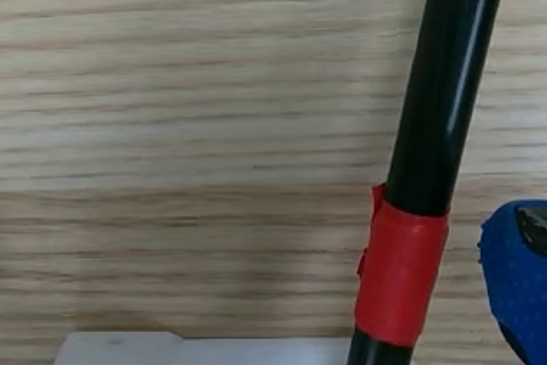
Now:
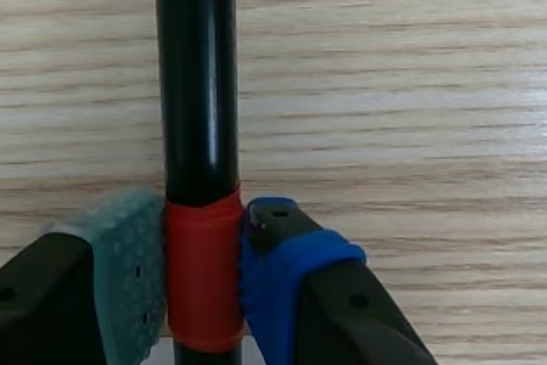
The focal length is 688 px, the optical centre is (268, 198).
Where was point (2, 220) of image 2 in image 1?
[67, 228]
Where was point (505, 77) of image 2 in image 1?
[533, 100]
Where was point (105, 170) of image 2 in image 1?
[162, 182]
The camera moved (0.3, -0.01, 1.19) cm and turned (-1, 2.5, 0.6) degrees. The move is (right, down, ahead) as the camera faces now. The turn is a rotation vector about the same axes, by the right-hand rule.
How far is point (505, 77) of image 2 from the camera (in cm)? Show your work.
In image 1: (533, 100)
Lens distortion: small
Corrected for the turn = (533, 100) rotated by (1, -2.5, -0.6) degrees = (499, 87)
Shift in y = 87 − 77 = 10 px
Pixels from centre = 87 − 198 = -111 px
Depth = (focal length × move down − pixels from centre × move ahead) ÷ shift = (688 × (-0.01) − (-111) × 1.19) ÷ 10 = (-6.88 − (-132.09)) ÷ 10 = 125.21 ÷ 10 = 12.5 cm
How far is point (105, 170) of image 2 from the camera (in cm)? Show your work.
In image 1: (162, 182)
Lens distortion: small
Corrected for the turn = (162, 182) rotated by (1, -2.5, -0.6) degrees = (131, 171)
Shift in x = 131 − 105 = 26 px
Pixels from centre = 131 − 268 = -137 px
Depth = (focal length × move right − pixels from centre × move ahead) ÷ shift = (688 × 0.3 − (-137) × 1.19) ÷ 26 = (206.4 − (-163.03)) ÷ 26 = 369.43 ÷ 26 = 14.2 cm
